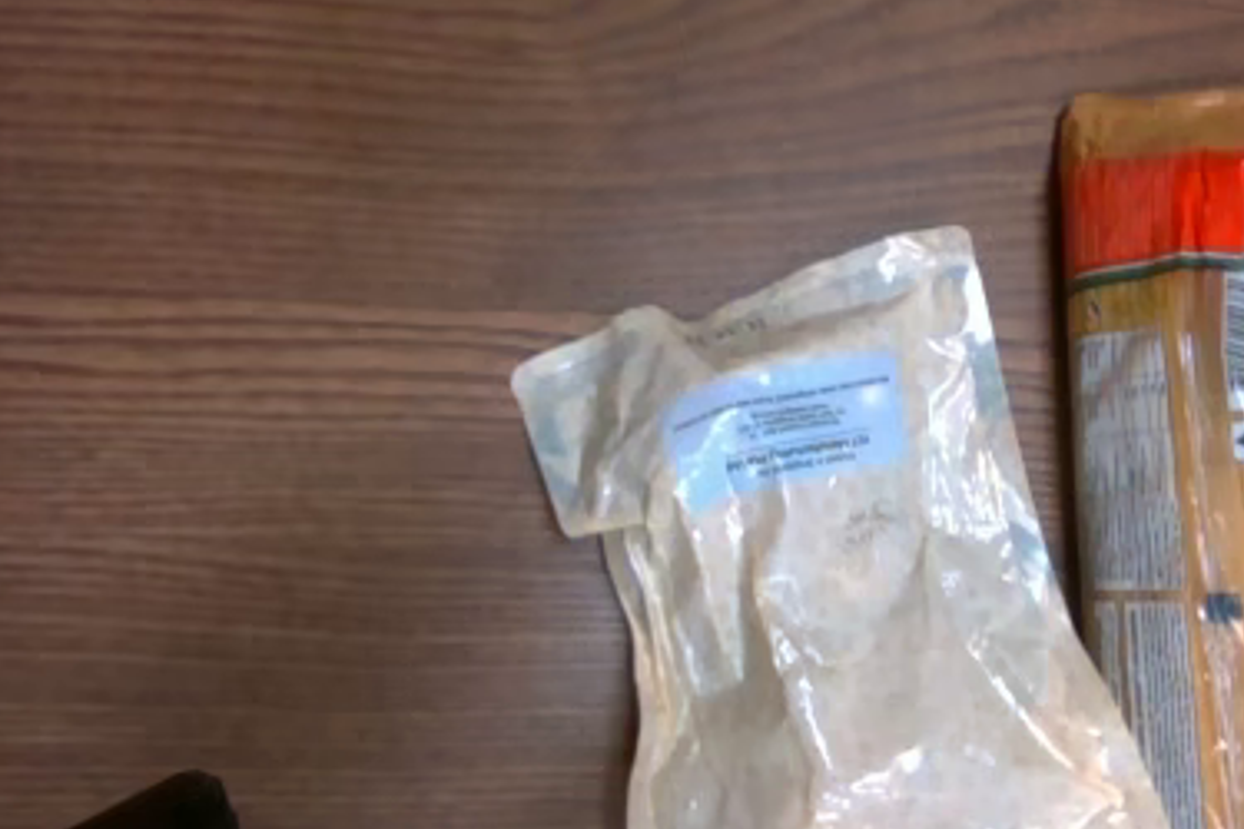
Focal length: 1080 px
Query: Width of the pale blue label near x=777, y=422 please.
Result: 1.3 inches
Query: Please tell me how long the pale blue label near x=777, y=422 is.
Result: 2.8 inches
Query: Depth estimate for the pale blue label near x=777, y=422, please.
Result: 12.1 inches
